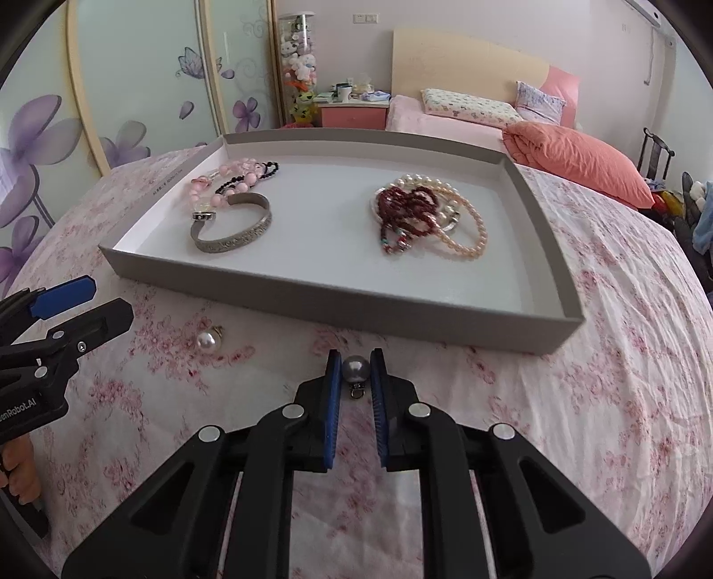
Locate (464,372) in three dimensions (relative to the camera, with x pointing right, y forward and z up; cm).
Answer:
(5.4, 12.5, -4.1)

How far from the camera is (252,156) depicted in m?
0.279

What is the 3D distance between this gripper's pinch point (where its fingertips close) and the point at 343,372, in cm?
1.2

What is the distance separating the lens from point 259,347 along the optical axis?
135 mm

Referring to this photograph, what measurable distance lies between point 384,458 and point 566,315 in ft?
0.394

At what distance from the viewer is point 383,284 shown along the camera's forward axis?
0.527 feet

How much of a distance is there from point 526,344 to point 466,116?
5.529ft

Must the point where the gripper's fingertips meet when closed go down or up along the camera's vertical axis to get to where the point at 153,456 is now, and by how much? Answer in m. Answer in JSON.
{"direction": "down", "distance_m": 0.049}

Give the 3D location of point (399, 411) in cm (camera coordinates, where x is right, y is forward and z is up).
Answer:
(1.4, 8.0, -3.9)

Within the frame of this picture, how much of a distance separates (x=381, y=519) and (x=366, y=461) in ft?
0.092

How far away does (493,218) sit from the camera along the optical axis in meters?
0.203

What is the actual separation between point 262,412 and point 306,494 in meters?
0.043

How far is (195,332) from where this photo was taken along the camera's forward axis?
0.140m

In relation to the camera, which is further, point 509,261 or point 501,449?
point 509,261

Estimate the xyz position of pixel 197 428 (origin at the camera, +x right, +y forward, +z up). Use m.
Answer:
(-0.077, 0.105, -0.068)

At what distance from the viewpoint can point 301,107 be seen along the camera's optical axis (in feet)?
5.467

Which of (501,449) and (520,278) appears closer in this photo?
(501,449)

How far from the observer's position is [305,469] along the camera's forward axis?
0.215ft

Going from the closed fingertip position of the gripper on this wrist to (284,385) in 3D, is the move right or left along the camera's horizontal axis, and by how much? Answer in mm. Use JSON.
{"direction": "left", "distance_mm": 35}

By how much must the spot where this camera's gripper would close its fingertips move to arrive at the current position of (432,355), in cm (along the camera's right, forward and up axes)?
(3.7, 0.2, 0.3)

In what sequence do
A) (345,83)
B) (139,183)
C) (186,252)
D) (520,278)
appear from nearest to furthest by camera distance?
(520,278), (186,252), (139,183), (345,83)

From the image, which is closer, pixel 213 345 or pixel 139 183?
pixel 213 345

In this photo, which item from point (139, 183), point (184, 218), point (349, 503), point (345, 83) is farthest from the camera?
point (345, 83)

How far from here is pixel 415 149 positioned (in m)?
0.250

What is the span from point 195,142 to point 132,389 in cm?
142.3

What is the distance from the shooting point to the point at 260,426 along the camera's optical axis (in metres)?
0.069

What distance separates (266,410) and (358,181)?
20.0 centimetres
